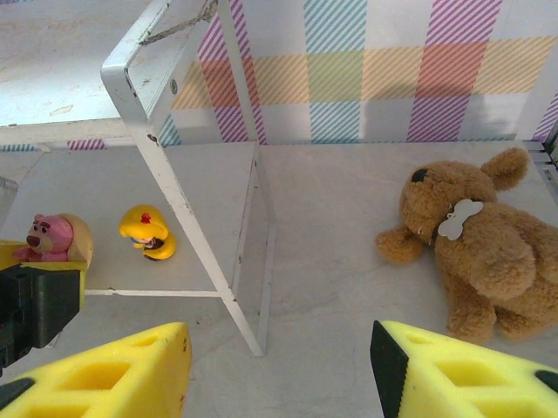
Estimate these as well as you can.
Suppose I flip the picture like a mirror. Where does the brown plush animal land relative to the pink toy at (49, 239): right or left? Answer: left
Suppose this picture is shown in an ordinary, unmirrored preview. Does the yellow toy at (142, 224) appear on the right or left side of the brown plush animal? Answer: left
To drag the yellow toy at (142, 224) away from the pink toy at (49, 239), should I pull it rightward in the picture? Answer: yes
